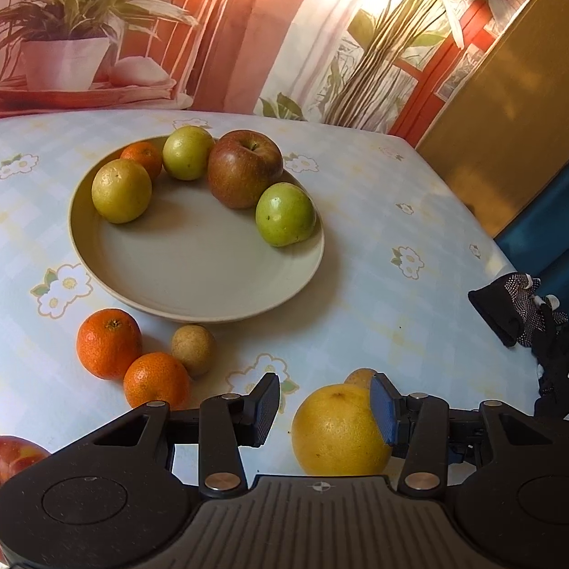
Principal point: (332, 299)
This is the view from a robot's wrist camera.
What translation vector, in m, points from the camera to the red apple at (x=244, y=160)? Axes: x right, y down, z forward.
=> (-0.058, -0.104, 0.234)
